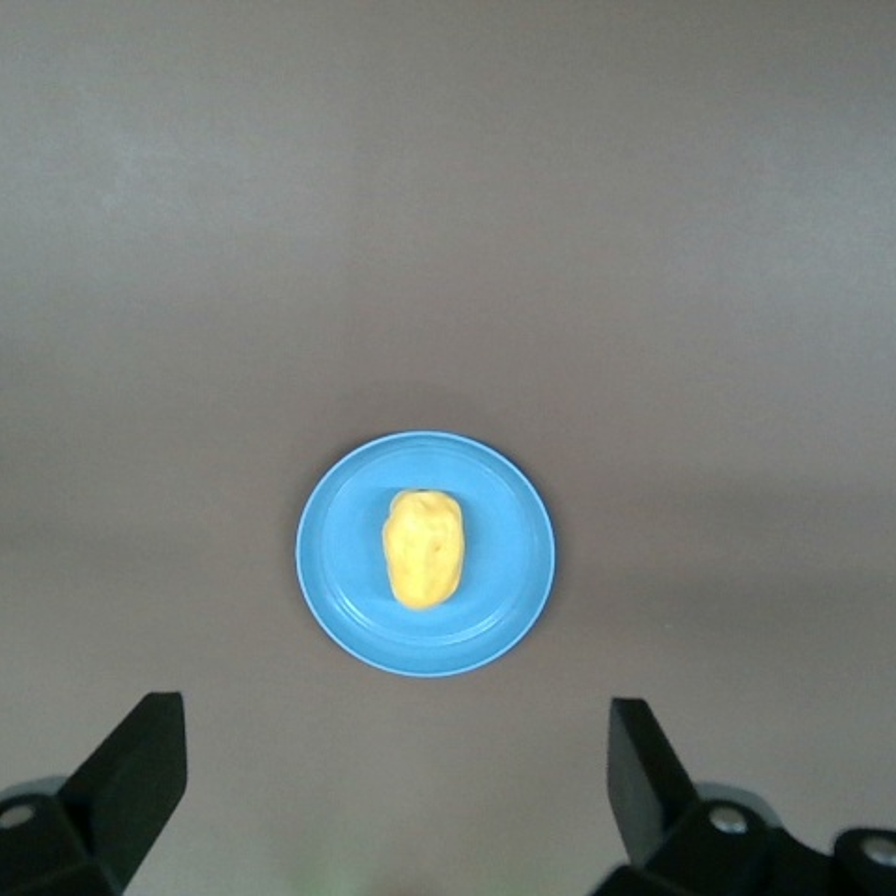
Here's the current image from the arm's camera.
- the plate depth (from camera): 22 inches
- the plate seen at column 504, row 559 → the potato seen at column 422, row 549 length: 3 inches
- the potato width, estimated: 2 inches
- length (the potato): 3 inches
